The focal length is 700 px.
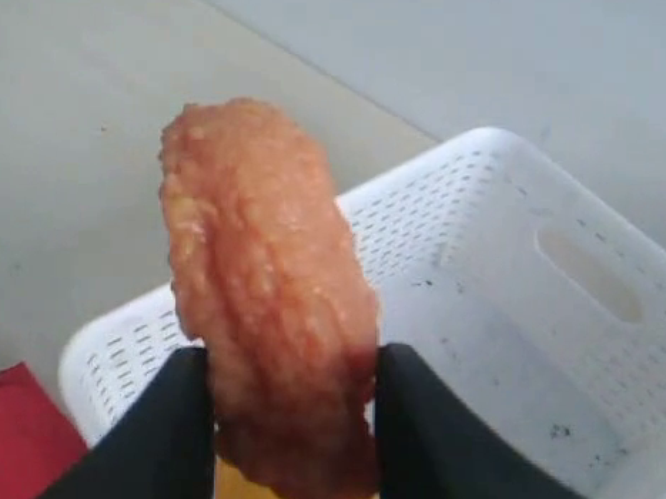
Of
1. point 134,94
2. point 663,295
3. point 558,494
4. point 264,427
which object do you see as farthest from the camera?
point 134,94

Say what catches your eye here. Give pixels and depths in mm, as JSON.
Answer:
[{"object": "brown-orange sausage", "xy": [271, 275], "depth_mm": 105}]

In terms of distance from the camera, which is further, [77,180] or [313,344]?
[77,180]

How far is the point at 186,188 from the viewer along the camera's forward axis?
0.114 m

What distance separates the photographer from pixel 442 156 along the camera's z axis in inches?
11.80

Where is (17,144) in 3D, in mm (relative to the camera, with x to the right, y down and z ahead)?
(-176, -58, 381)

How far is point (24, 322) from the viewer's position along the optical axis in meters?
0.319

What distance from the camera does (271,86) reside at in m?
0.439

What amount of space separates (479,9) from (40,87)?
25.8 cm

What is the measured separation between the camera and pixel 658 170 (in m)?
0.366

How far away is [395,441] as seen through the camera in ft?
0.308

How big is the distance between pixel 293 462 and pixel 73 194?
1.012ft

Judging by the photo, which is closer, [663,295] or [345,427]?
[345,427]

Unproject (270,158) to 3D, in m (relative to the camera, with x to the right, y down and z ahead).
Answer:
(-0.010, -0.015, 0.114)

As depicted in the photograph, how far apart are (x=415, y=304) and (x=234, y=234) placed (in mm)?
254

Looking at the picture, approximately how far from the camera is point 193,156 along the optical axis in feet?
0.379

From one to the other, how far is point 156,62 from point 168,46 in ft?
0.060

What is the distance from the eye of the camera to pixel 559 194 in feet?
0.992
